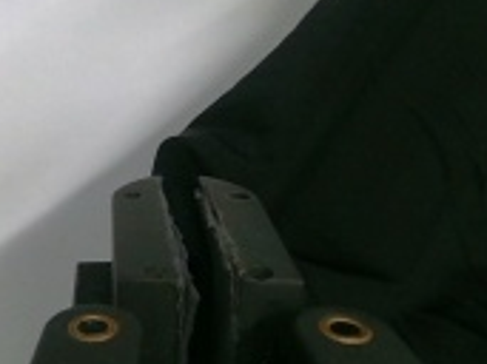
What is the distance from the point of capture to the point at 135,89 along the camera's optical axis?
0.689 ft

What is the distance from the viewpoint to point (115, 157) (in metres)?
0.192

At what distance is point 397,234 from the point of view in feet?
0.575

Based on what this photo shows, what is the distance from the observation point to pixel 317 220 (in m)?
0.164

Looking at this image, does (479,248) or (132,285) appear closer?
(132,285)

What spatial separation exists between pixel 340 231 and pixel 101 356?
0.111m

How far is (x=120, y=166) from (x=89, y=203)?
18 mm

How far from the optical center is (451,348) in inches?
6.97

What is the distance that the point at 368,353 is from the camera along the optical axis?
0.232ft

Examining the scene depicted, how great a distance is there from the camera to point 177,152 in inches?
6.06

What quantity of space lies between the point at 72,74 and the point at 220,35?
61 millimetres

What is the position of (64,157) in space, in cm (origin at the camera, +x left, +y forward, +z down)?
(5.6, 18.6, -0.8)

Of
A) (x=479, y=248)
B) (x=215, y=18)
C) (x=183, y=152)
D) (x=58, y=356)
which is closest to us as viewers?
(x=58, y=356)

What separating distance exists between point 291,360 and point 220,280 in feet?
0.053

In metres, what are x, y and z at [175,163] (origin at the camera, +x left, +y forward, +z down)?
(0.017, 0.151, -0.004)

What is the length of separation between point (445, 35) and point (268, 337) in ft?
0.470

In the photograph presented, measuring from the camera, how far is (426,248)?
179mm

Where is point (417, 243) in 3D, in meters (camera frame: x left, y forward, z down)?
(-0.045, 0.178, 0.017)

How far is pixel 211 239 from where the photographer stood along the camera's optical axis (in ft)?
0.307

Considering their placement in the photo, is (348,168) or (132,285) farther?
(348,168)

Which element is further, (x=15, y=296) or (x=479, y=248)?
(x=479, y=248)

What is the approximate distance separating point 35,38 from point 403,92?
4.80 inches

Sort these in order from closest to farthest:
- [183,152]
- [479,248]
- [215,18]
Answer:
[183,152] < [479,248] < [215,18]
